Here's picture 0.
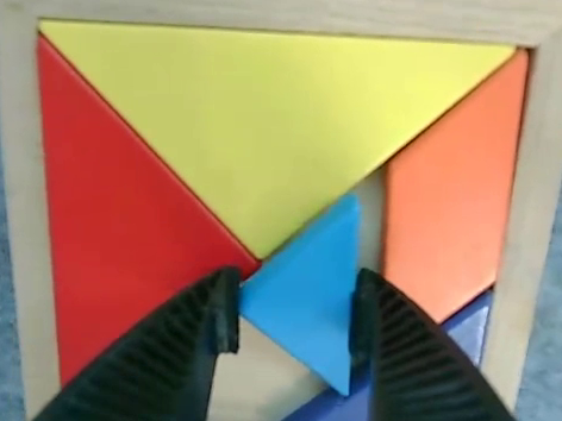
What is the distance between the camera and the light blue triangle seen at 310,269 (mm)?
114
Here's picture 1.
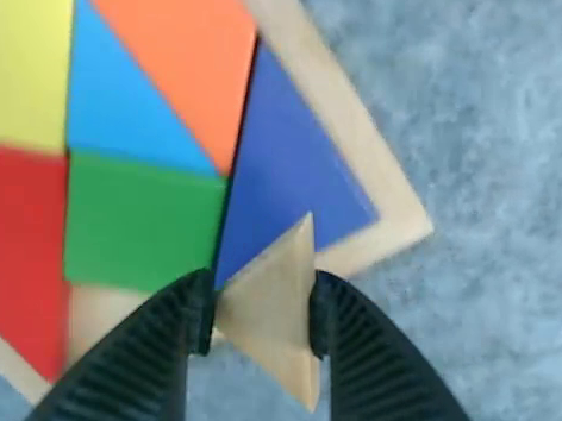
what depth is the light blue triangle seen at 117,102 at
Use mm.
114
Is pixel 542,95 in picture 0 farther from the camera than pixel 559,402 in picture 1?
no
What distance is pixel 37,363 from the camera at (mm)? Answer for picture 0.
139
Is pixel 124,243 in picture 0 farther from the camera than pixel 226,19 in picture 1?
yes
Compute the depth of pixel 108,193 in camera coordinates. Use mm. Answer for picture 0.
122
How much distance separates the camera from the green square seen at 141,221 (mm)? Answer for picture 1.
126
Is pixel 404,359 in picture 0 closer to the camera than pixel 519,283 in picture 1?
yes
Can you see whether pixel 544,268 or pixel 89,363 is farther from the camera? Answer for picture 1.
pixel 544,268
